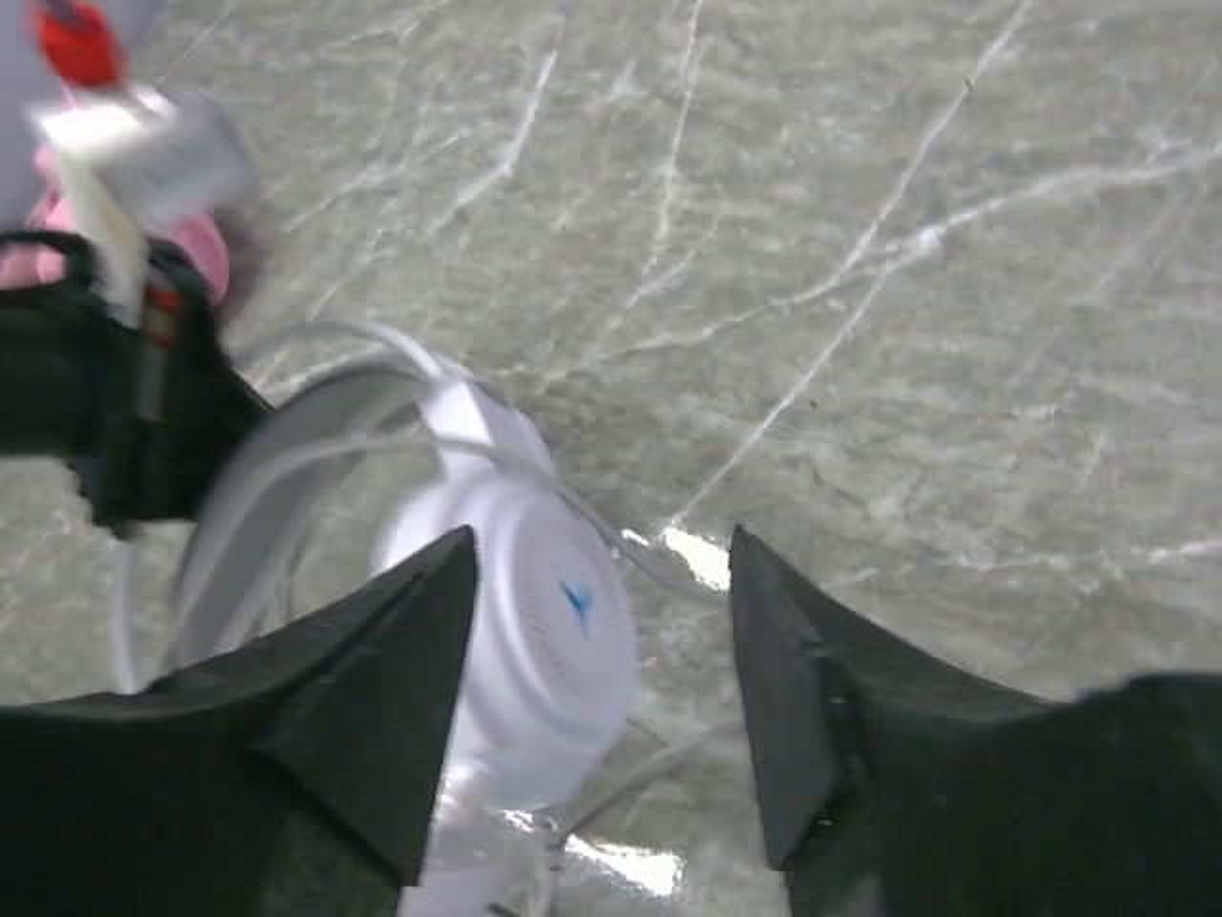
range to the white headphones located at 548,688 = 21.1 centimeters
